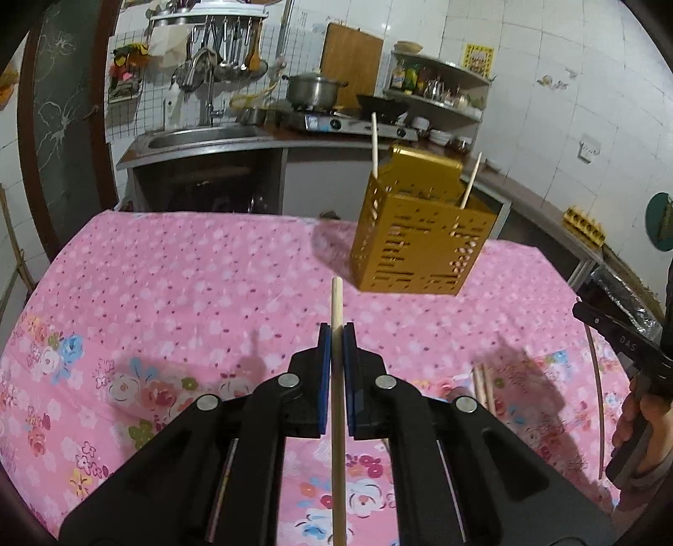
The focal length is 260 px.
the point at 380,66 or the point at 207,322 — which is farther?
the point at 380,66

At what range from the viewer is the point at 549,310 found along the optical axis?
354 millimetres

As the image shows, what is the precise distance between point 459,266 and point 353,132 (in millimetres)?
974

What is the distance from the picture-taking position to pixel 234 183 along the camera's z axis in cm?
95.0

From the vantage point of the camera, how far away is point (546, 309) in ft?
1.167

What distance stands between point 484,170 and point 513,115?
579mm

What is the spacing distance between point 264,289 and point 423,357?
19.2 centimetres

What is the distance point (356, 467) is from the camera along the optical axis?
0.159 metres

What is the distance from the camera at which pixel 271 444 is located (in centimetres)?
4.7

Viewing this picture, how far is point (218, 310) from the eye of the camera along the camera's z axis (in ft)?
0.839

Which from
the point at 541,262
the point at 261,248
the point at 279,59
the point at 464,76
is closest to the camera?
the point at 261,248

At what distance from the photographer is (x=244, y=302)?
0.271 m

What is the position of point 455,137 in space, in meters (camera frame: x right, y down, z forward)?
(0.886, -0.966, 1.616)

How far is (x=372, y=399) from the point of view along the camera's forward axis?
0.069m

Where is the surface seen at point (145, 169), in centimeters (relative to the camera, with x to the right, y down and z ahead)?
(-66.9, -34.6, 68.5)

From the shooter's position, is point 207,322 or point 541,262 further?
point 541,262

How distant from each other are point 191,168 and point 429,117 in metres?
1.800

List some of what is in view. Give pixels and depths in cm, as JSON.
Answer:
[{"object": "yellow slotted utensil holder", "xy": [416, 248], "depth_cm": 28.8}, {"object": "pink floral tablecloth", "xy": [176, 269], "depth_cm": 28.8}, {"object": "pale chopstick", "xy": [337, 303], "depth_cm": 13.4}]
